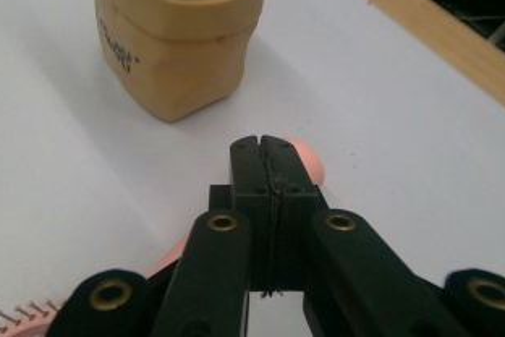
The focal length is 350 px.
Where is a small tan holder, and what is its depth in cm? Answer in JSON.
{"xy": [193, 33], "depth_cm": 14.0}
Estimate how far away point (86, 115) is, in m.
0.18
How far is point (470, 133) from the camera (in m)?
0.23
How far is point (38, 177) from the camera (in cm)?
16.2
